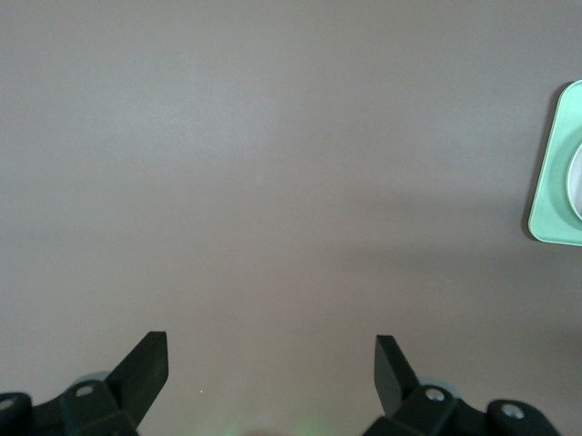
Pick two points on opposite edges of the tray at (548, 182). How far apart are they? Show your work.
True size ≈ 22.1 cm
Edges: (554, 110), (554, 242)
Size in the image = 242 − 110 = 132 px
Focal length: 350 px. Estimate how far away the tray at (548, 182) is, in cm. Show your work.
Depth = focal length × true size ÷ size in the image = 350 × 22.1 ÷ 132 = 58.6 cm
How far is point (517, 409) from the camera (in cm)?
9.7
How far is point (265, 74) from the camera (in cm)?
57.2
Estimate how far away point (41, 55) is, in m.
0.578
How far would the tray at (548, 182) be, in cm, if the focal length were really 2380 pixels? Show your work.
Depth = focal length × true size ÷ size in the image = 2380 × 22.1 ÷ 132 = 398.5 cm
